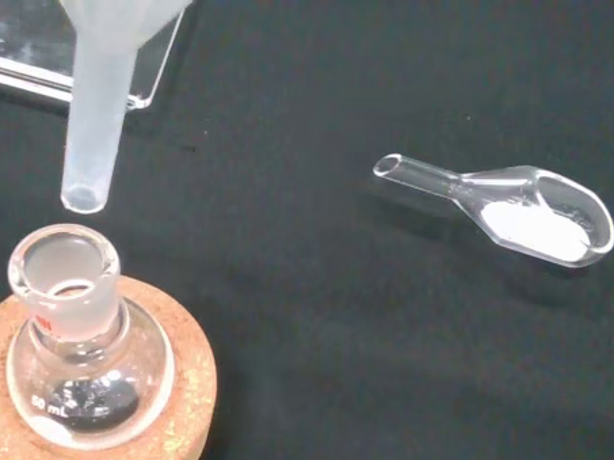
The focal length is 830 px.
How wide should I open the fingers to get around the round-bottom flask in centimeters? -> Around 5 cm
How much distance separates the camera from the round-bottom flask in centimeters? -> Around 28 cm
